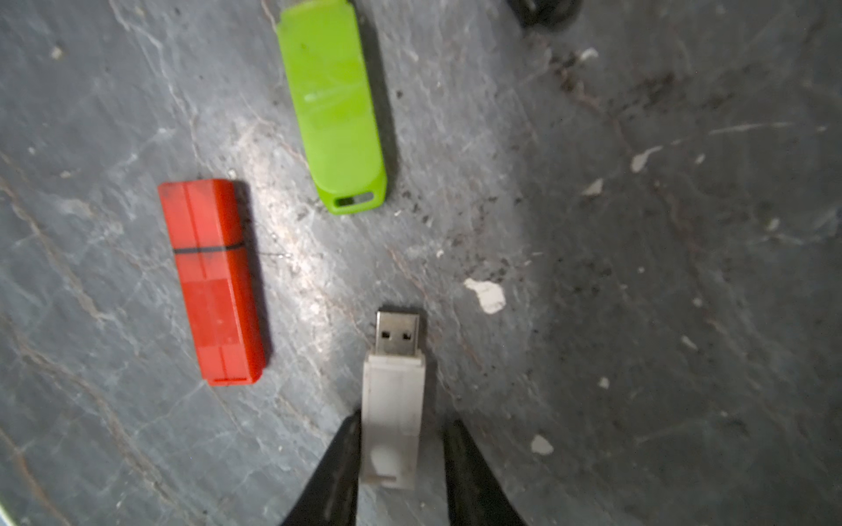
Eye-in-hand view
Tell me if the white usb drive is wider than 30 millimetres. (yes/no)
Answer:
No.
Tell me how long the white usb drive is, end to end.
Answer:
It comes to about 51 millimetres.
